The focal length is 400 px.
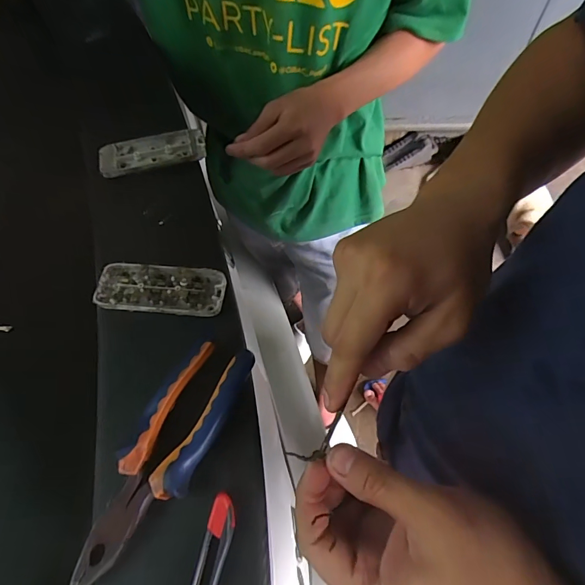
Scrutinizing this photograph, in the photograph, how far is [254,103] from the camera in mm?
570

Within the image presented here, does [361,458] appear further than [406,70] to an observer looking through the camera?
No

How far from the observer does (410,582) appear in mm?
199

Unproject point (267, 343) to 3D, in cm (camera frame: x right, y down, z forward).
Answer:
(-5.5, 11.3, 87.2)

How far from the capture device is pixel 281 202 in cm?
67.7

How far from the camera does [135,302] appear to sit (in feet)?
1.136

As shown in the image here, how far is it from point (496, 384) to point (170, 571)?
0.832 feet

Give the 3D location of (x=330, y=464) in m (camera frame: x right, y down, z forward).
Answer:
(0.022, 0.101, 0.232)

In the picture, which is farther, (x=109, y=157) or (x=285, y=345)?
(x=285, y=345)

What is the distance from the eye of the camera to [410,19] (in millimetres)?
506

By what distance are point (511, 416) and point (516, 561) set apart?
0.257 ft

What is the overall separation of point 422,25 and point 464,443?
1.654 ft

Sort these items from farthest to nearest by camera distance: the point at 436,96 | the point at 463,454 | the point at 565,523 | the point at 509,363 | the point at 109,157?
1. the point at 436,96
2. the point at 109,157
3. the point at 463,454
4. the point at 509,363
5. the point at 565,523

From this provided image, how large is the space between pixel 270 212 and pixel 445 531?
1.867ft

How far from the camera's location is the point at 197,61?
557 mm

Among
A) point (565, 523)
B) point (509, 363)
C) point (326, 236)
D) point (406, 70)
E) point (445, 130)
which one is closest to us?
point (565, 523)

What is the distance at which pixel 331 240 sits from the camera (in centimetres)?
72.8

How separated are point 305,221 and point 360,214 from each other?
98mm

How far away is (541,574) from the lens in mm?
200

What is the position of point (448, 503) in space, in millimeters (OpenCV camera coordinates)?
(83, 112, 212)

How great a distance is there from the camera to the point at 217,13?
50.7cm

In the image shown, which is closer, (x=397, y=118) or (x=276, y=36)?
(x=276, y=36)

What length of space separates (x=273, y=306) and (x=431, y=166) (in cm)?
136.7
